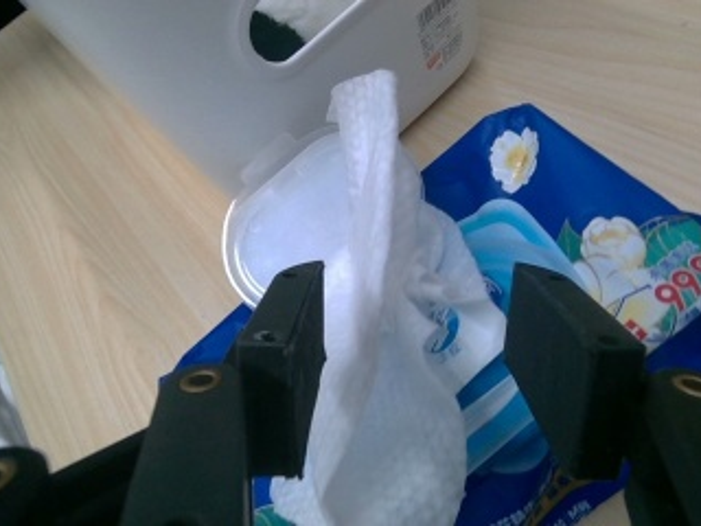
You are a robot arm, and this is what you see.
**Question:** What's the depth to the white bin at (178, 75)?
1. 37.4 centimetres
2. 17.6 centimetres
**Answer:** 2. 17.6 centimetres

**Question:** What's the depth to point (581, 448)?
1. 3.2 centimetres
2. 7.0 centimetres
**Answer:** 2. 7.0 centimetres

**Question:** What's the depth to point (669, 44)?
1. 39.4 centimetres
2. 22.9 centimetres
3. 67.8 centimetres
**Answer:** 2. 22.9 centimetres

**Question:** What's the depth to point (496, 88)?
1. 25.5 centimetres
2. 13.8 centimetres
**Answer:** 1. 25.5 centimetres

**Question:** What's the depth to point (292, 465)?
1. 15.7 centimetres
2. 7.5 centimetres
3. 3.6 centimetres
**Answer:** 2. 7.5 centimetres

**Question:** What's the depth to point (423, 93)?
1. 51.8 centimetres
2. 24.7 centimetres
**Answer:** 2. 24.7 centimetres

